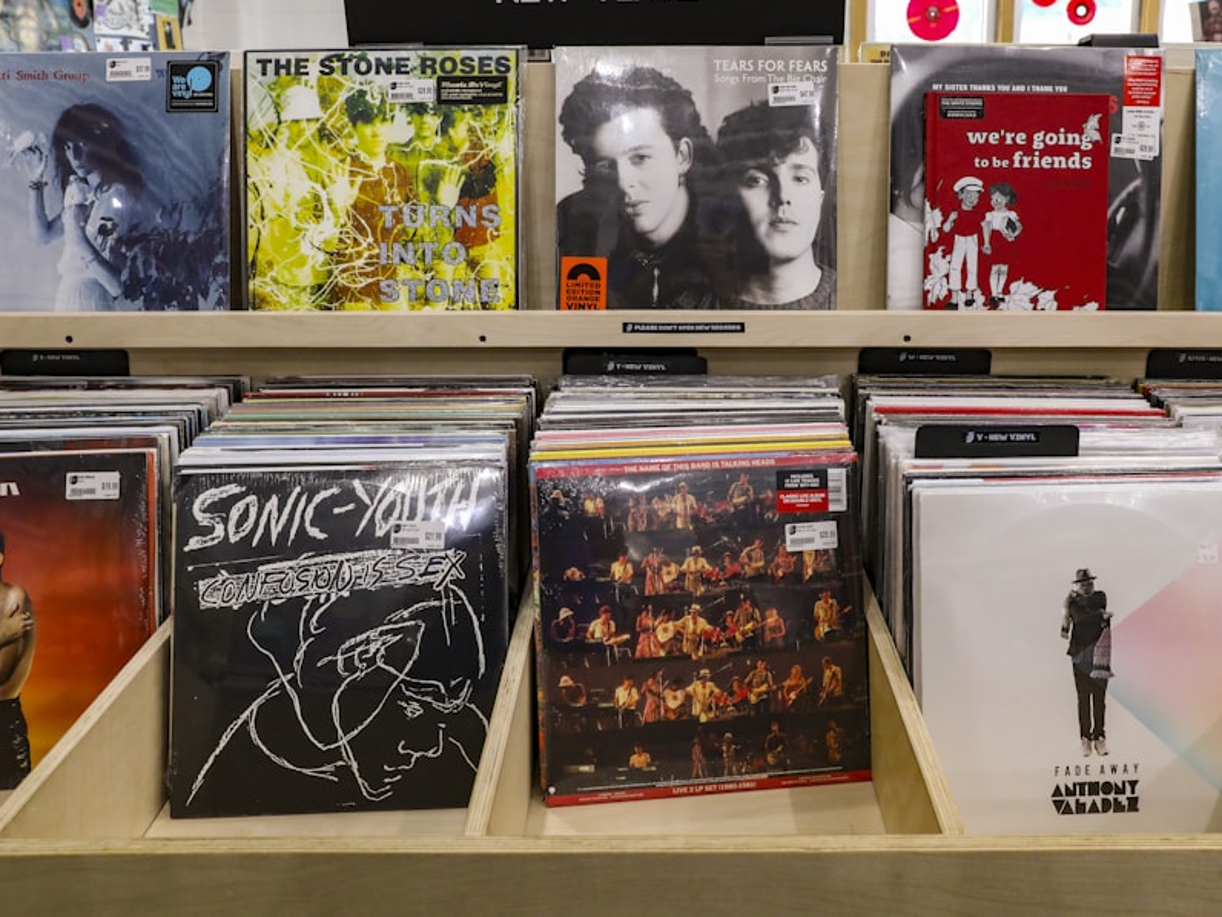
Q1. I need to know: is the white album cover at (1087,653) over 2.4 metres from the camera? True or false?
A1. false

Q2. I need to know: is the light blue album cover at (94,182) over 0.67 metres from the camera? True or false?
A2. true

Q3. I need to know: is the point at (1179,115) over 3 metres from the camera? True or false?
A3. false

Q4. I need to know: is the point at (383,120) over 0.61 metres from the camera? True or false?
A4. true

Q5. I need to know: is the point at (1149,275) over 3 metres from the camera? True or false?
A5. false

Q6. I need to know: is the point at (911,503) over 0.9 metres from the camera? True or false?
A6. true

